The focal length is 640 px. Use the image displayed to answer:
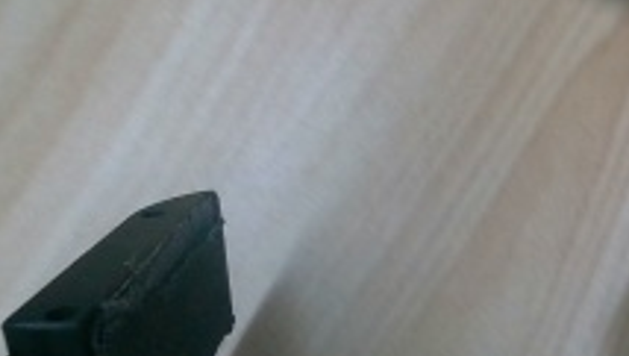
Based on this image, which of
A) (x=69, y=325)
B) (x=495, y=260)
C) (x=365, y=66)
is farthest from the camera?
(x=365, y=66)

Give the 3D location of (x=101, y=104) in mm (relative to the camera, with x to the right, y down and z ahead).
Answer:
(-41, -14, 136)

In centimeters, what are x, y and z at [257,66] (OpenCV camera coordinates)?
(-1.1, -2.2, 13.4)

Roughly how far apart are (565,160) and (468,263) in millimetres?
28

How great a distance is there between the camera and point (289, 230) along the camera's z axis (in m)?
0.118

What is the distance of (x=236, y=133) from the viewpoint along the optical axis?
0.128 metres

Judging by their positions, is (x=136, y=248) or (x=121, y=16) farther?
(x=121, y=16)

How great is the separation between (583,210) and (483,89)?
3.1 centimetres

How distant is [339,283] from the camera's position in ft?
0.369

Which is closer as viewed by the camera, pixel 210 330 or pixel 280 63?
pixel 210 330

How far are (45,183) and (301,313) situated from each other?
55 millimetres

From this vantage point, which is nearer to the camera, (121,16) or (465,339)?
(465,339)

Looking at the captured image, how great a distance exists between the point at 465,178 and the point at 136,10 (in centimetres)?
7.8

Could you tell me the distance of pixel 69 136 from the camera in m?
0.133

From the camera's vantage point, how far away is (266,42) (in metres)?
0.137

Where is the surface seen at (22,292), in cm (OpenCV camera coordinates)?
(-5.0, 2.1, 12.1)

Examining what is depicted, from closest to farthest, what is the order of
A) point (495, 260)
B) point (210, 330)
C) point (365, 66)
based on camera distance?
point (210, 330)
point (495, 260)
point (365, 66)

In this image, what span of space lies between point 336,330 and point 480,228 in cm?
3.2

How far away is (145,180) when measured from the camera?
127 millimetres

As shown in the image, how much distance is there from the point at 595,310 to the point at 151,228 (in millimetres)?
73

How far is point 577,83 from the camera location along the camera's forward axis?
0.123 metres

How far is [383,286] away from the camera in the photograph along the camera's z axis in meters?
0.111

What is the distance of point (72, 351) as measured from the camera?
65 mm
